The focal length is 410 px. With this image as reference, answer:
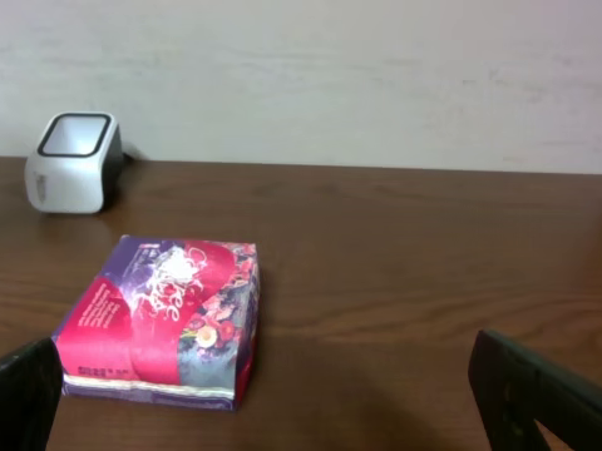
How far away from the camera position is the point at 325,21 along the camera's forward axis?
19.84 inches

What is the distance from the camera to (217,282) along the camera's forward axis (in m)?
0.271

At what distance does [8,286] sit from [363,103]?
46.4 centimetres

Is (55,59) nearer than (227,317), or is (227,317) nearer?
(227,317)

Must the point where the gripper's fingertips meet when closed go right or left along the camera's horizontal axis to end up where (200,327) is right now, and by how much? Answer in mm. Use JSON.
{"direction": "left", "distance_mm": 50}

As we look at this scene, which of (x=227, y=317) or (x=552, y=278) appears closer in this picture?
(x=227, y=317)

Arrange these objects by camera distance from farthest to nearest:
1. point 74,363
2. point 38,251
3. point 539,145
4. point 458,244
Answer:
point 539,145 > point 458,244 > point 38,251 > point 74,363

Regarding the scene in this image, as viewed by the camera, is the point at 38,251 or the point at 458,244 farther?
the point at 458,244

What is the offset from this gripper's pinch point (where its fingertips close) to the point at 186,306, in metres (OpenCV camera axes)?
(-0.062, 0.016, 0.155)

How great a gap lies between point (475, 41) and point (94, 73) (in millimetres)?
491

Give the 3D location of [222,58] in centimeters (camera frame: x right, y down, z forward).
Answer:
(-10.1, -21.6, 51.4)

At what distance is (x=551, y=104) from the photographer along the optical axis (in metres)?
0.579

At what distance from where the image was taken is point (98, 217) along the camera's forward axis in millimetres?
440

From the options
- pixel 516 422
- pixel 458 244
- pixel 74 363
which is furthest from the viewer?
pixel 458 244

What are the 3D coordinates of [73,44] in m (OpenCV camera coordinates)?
(-0.291, -0.233, 0.490)

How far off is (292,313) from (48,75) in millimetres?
460

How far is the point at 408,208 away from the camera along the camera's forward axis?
50.4 centimetres

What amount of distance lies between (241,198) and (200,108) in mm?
149

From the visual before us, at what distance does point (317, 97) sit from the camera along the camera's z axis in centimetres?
55.0

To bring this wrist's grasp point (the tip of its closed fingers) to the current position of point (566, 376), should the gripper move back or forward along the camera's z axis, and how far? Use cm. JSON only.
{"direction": "back", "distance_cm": 2.0}

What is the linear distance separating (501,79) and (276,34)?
0.299 metres

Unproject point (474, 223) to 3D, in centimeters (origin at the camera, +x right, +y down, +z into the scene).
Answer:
(19.6, -0.2, 48.4)

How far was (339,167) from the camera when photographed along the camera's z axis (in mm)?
597

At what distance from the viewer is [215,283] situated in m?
0.269

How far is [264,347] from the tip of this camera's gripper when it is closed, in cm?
21.6

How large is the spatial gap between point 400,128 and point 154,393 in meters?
0.475

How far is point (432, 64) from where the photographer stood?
1.772 feet
